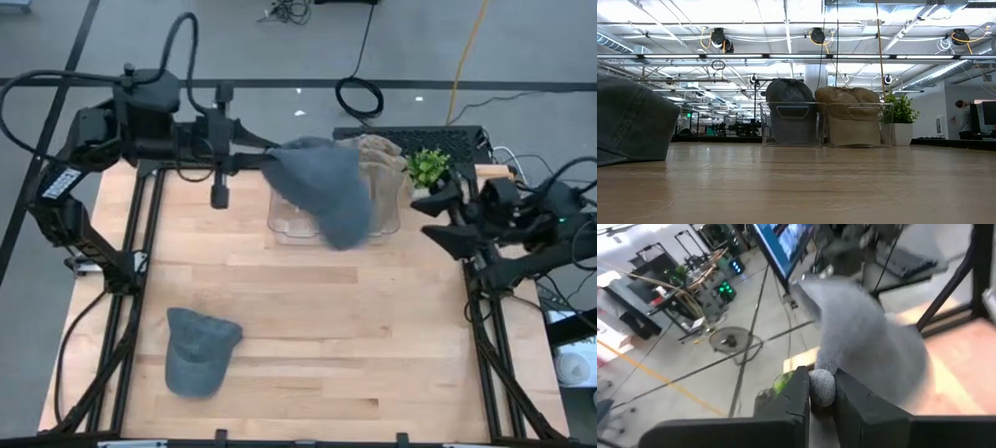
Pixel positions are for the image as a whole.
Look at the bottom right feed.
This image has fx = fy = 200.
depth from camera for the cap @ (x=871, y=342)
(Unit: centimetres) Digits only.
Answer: 11.7
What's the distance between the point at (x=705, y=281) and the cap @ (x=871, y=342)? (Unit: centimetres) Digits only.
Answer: 579.0
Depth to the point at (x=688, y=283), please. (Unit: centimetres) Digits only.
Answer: 471.0
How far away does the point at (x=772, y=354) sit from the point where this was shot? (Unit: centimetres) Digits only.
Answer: 263.6
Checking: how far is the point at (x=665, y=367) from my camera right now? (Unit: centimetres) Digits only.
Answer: 406.1
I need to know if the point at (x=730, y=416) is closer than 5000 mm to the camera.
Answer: Yes.
